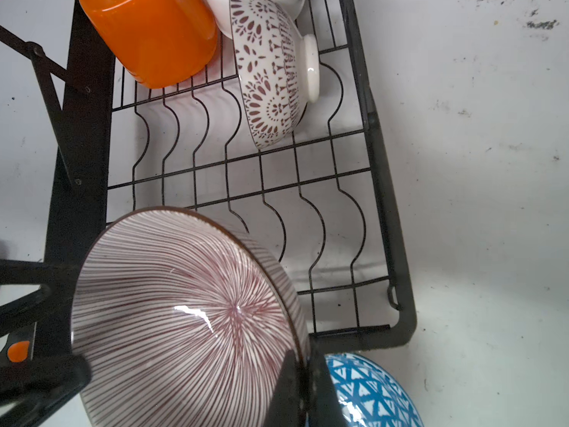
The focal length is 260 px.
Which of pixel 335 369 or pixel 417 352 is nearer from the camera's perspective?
pixel 335 369

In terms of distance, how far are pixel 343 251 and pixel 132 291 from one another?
16.5cm

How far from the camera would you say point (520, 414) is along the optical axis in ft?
0.598

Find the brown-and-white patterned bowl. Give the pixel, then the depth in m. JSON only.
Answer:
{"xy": [268, 76], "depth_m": 0.179}

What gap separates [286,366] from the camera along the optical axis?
0.082 meters

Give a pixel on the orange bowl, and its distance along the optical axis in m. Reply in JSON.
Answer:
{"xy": [153, 31], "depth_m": 0.249}

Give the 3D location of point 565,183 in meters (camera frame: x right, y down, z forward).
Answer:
(0.243, -0.024, 0.204)

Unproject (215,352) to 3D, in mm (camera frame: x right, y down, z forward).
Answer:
(-37, 71, 143)

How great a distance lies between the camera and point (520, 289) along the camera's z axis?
198 millimetres

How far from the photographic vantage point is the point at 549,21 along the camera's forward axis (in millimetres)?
235

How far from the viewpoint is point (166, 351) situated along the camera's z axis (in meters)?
0.143

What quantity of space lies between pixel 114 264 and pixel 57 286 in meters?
0.048

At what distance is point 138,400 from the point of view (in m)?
0.132

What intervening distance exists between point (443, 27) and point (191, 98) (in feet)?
0.926

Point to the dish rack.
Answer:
(379, 188)

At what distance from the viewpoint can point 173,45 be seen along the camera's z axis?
26.2 cm

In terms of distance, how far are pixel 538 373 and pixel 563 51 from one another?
0.895 ft

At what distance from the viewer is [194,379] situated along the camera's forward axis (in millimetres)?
140

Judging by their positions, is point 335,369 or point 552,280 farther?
point 552,280

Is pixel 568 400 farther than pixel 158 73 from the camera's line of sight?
No
